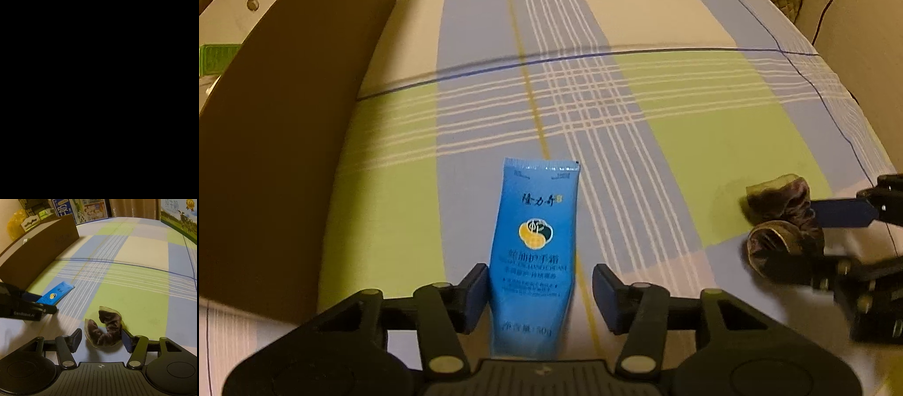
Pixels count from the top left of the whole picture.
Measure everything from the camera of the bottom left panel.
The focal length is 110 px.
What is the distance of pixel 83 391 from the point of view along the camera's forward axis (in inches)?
1.40

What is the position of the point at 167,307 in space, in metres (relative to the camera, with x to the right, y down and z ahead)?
(0.126, 0.016, 0.179)

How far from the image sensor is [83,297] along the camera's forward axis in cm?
23.2

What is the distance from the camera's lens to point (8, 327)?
0.222 meters

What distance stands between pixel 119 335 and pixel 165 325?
0.092 metres

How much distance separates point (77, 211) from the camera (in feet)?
1.587

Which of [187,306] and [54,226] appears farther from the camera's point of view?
[54,226]

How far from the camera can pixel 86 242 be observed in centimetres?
38.4

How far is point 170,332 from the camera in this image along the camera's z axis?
0.151m

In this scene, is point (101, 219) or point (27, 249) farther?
point (101, 219)

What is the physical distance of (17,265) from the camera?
249 mm

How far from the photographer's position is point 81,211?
0.486 metres

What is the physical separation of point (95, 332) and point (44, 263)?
31.0 cm

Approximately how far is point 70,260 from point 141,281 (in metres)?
0.223

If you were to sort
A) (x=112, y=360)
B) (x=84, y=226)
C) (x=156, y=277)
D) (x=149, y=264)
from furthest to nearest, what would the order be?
(x=84, y=226) → (x=149, y=264) → (x=156, y=277) → (x=112, y=360)

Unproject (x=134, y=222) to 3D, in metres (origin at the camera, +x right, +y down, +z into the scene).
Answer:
(0.170, -0.367, 0.444)

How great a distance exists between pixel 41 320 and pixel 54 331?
0.047 meters
